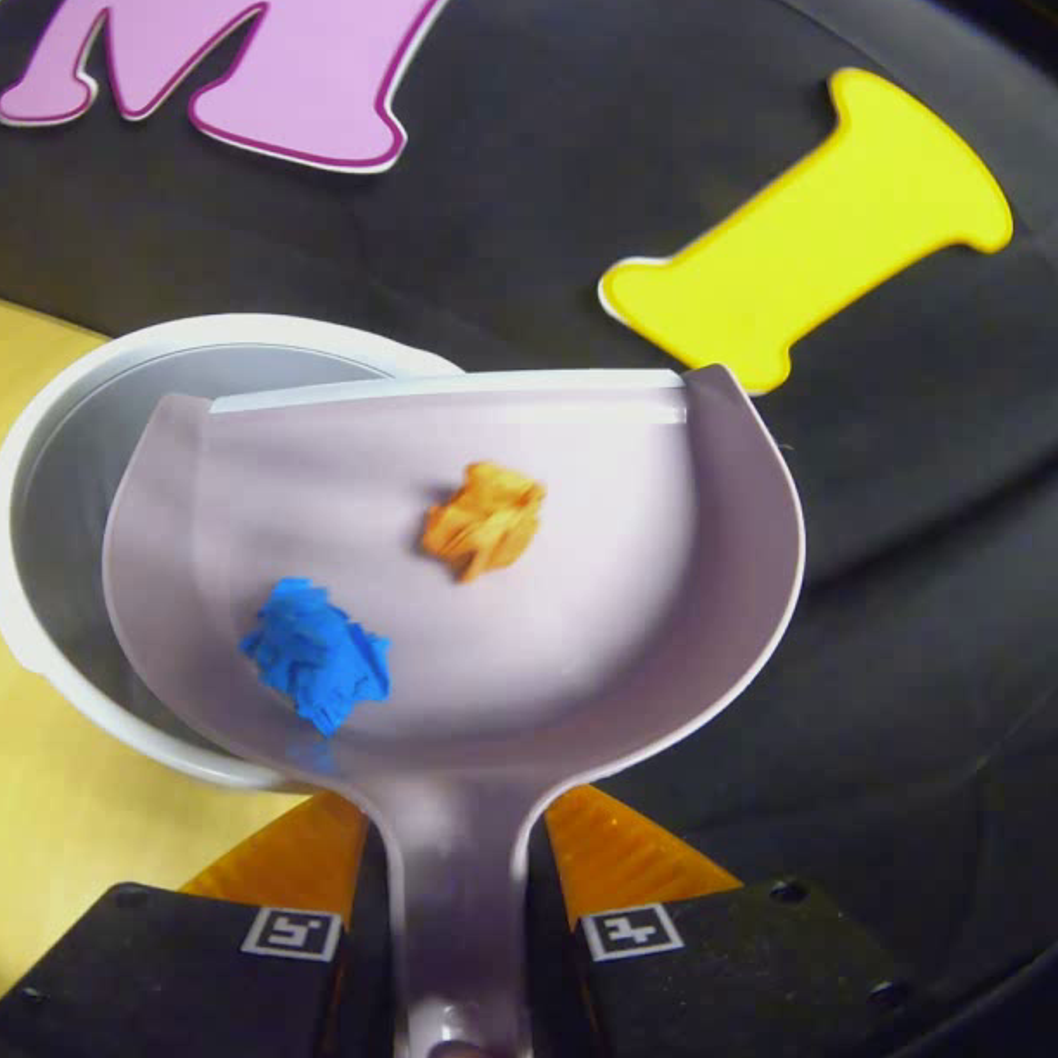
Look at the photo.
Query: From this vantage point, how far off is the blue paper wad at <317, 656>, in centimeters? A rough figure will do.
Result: 16 cm
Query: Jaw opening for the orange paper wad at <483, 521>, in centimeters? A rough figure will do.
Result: 3 cm
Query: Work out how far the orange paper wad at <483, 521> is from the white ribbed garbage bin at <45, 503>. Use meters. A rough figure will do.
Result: 0.17 m
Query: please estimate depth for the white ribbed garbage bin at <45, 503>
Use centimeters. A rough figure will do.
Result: 18 cm
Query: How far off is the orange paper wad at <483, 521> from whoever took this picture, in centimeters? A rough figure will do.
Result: 17 cm
